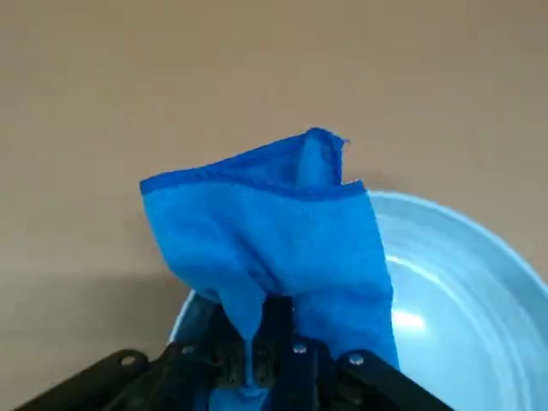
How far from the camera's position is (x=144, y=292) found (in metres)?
0.180

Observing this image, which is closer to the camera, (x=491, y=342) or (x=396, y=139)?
(x=491, y=342)

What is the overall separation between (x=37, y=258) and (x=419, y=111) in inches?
9.56

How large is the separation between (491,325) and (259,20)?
233 mm

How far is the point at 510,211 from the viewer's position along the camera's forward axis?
19.5 centimetres

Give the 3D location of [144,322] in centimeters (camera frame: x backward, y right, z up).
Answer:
(-17.6, -7.1, -6.0)

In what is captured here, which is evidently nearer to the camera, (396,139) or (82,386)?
(82,386)

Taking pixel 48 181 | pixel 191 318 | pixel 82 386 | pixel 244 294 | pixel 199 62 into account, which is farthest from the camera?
pixel 199 62

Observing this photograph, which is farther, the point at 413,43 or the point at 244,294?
the point at 413,43

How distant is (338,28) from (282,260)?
0.176 metres

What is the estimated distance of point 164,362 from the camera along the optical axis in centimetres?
9.1

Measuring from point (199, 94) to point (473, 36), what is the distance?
19.0 cm

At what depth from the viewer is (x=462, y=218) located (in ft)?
0.542

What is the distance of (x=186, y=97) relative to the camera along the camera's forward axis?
0.687 ft

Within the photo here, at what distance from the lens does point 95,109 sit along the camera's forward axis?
206mm

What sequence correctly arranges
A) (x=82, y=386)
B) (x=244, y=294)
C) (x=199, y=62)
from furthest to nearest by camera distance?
1. (x=199, y=62)
2. (x=244, y=294)
3. (x=82, y=386)

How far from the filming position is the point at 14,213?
0.188 metres

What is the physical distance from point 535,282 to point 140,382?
0.177 m

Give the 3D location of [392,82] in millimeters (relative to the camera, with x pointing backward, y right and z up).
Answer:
(-215, 76, 83)

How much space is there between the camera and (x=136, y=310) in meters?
0.177

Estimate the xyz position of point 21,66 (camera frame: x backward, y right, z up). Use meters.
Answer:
(-0.212, -0.164, 0.092)

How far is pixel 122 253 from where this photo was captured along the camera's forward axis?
0.184m

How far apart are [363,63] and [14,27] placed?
9.13 inches
